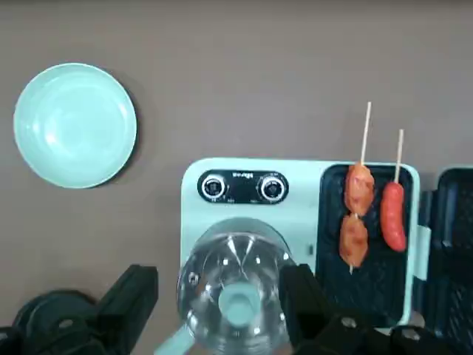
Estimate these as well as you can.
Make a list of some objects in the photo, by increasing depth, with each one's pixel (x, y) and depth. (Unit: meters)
- clear glass pot lid: [228, 291]; 0.322 m
- brown meat skewer: [359, 186]; 0.411 m
- mint green breakfast machine: [243, 220]; 0.413 m
- red sausage skewer: [392, 226]; 0.416 m
- mint green plate: [75, 124]; 0.482 m

